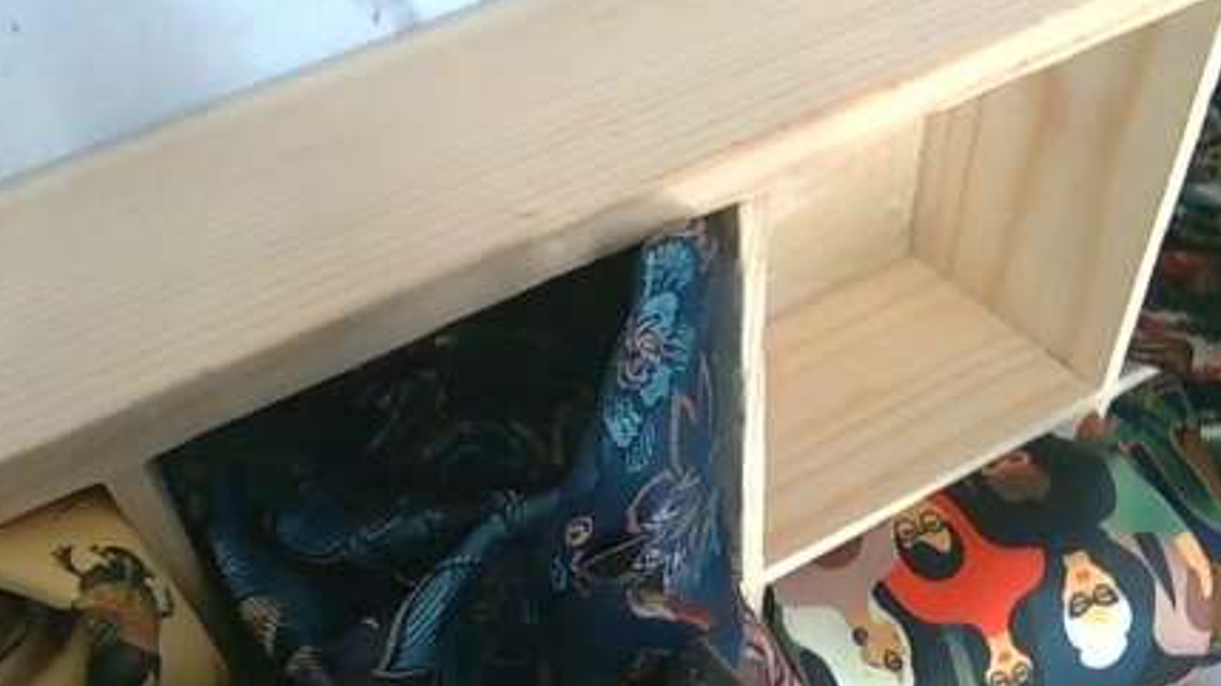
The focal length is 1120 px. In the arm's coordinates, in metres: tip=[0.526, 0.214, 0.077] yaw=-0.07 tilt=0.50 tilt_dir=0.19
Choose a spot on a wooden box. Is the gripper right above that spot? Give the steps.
Wooden box: pixel (473, 177)
Spot straight below the gripper: (488, 640)
Error right in the image ≈ 0.007 m
Error up in the image ≈ 0.060 m
Image right, in the arm's axes = (cos(yaw), sin(yaw)) = (cos(-0.07), sin(-0.07)) = (0.998, -0.070)
Image up, in the arm's axes = (-sin(yaw), cos(yaw)) = (0.070, 0.998)
Move = error right · image right + error up · image up = 0.007 · (0.998, -0.070) + 0.060 · (0.070, 0.998) = (0.011, 0.059) m
Goal = tip + move = (0.526, 0.214) + (0.011, 0.059) = (0.537, 0.273) m
Length of the move = √(0.011² + 0.059²) = 0.060 m
Lined up (within 0.02 m)? 0.060 ≥ 0.02, so no
